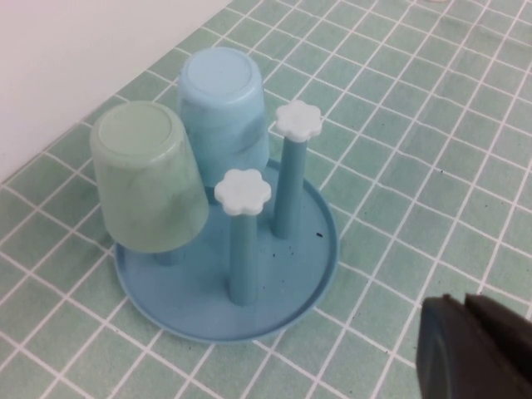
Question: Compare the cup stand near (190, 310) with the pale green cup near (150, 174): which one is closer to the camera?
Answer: the pale green cup

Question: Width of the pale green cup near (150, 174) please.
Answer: 6 centimetres

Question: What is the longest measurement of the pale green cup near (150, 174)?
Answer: 10 centimetres

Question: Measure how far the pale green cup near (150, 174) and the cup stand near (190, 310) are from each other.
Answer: 13 centimetres

